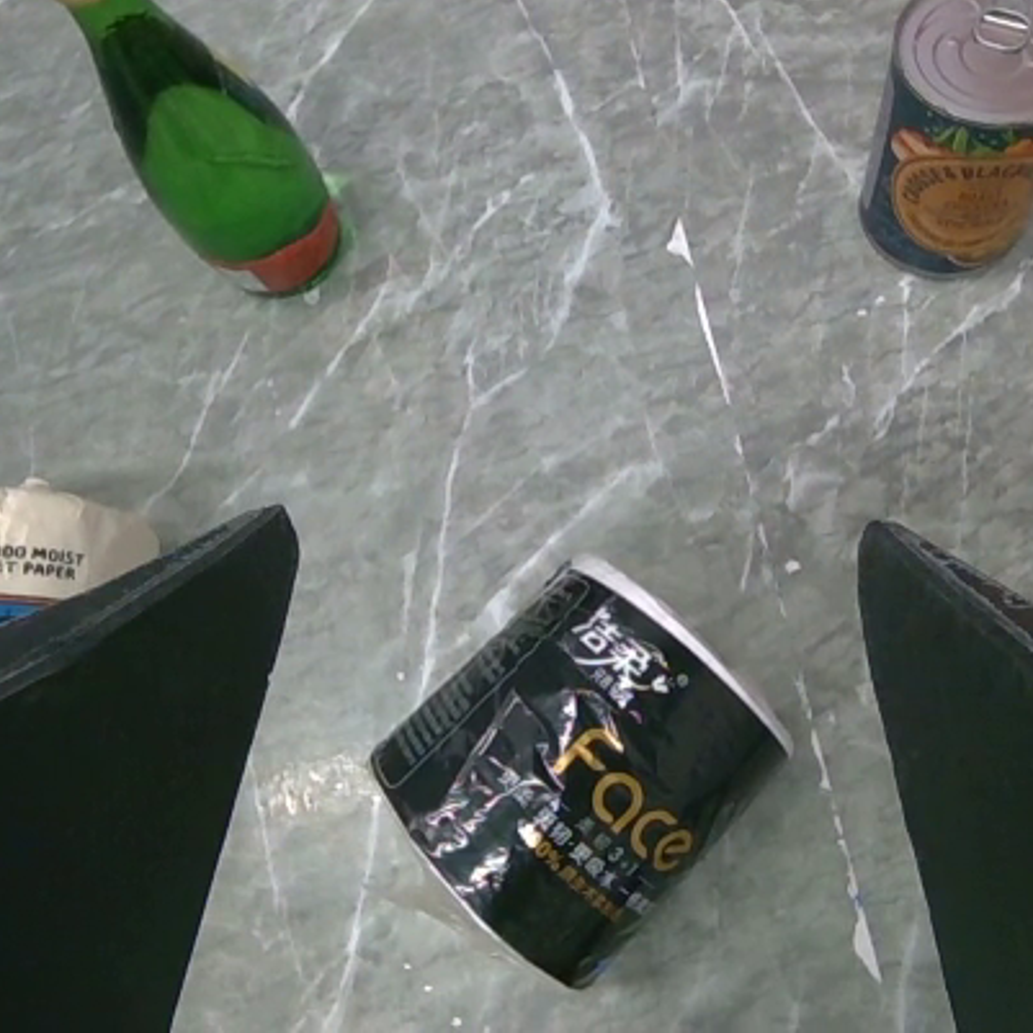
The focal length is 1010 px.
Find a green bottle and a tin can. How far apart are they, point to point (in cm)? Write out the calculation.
Green bottle: pixel (222, 163), depth ≈ 40.3 cm
Tin can: pixel (995, 55), depth ≈ 37.0 cm
Gap across the image ≈ 30.0 cm
Depth gap = 40.3 - 37.0 = 3.3 cm
Straight-line distance = √(gap across the image² + depth gap²) = √(30.0² + 3.3²) = 30.2 cm
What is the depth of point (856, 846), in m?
0.37
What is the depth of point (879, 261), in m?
0.46
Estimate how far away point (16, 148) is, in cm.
53.7
